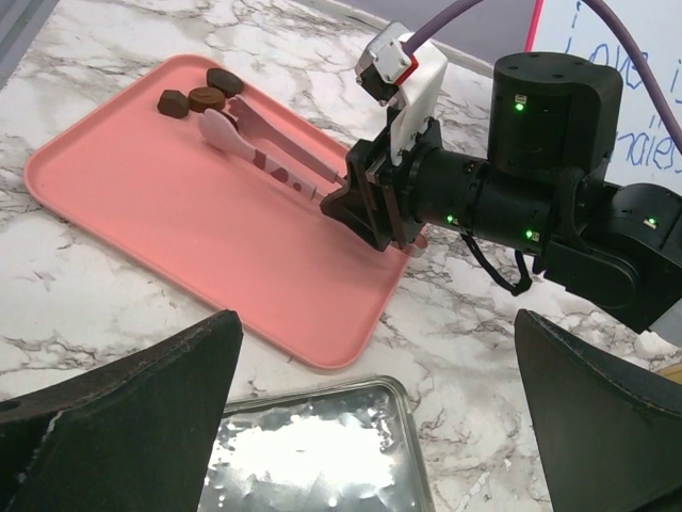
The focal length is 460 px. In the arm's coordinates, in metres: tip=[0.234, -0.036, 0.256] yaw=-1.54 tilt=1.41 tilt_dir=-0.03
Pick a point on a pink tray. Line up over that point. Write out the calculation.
Pink tray: pixel (176, 202)
Spot straight below the gripper: (264, 438)
Gap right in the image: about -0.103 m
Gap up in the image: about 0.188 m
Image right, in the arm's axes = (cos(yaw), sin(yaw)) = (cos(-1.54), sin(-1.54)) = (0.031, -1.000)
Image up, in the arm's axes = (-sin(yaw), cos(yaw)) = (1.000, 0.031)
Move = gap right * image right + gap up * image up = -0.103 * (0.031, -1.000) + 0.188 * (1.000, 0.031) = (0.185, 0.109) m
Goal = tip + move = (0.234, -0.036) + (0.185, 0.109) = (0.419, 0.073) m
Distance to move = sqrt(0.185^2 + 0.109^2) = 0.215 m
Lined up before moving (within 0.02 m)? 0.215 >= 0.02, so no
